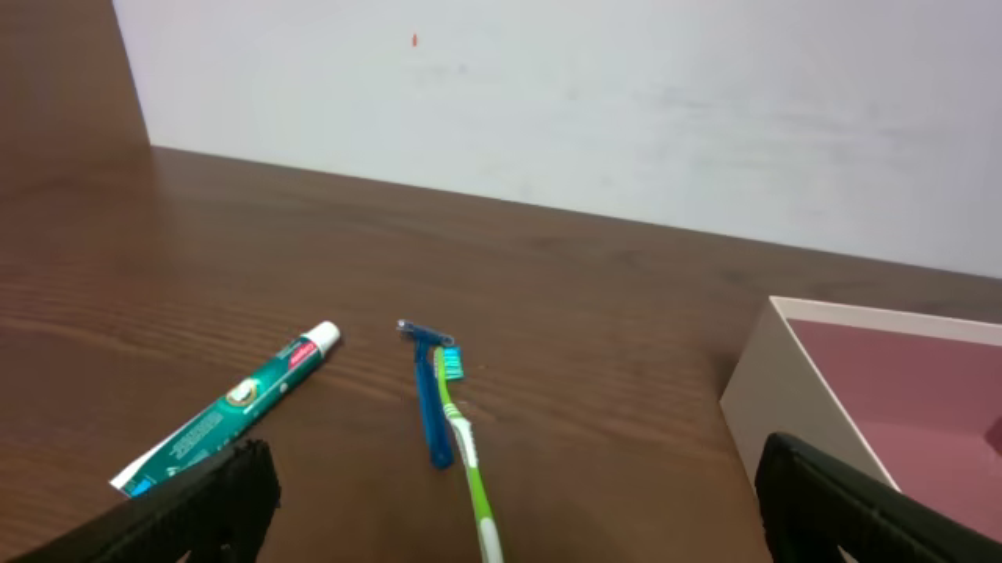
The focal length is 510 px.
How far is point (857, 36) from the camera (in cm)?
47.6
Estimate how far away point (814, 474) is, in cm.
7.8
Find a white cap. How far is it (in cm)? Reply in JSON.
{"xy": [324, 333], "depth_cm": 34.6}
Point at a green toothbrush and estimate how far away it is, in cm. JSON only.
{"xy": [446, 354], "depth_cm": 35.9}
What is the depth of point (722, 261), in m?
0.546
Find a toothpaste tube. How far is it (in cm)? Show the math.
Position in the image: (221, 423)
Edge pixels: (218, 399), (243, 431)
Size in the image = sqrt((243 - 218)^2 + (431 - 399)^2) = 41 px
True size: about 2.4 cm
Depth = focal length * true size / size in the image = 510 * 2.4 / 41 = 29.9 cm
